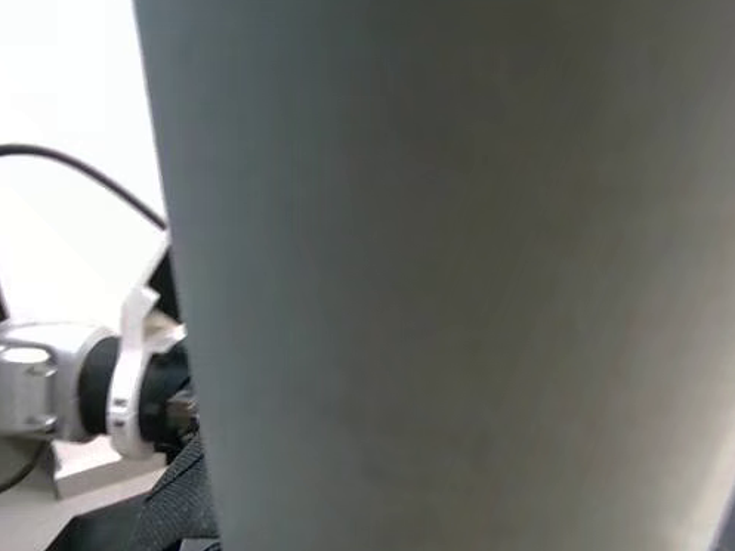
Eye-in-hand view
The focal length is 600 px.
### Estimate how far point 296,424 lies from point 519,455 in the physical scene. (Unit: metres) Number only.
0.019

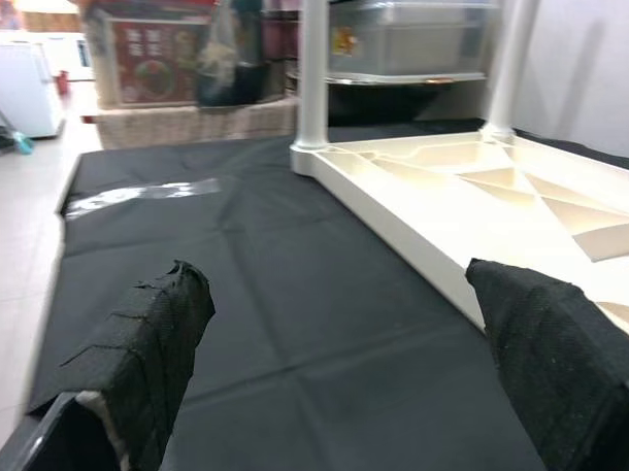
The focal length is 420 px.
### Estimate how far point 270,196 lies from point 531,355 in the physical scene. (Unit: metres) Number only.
0.423

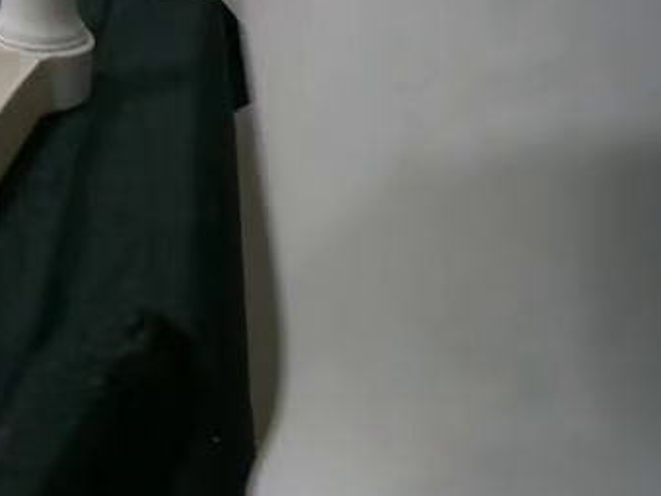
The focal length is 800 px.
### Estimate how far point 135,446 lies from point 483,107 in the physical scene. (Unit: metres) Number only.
0.048

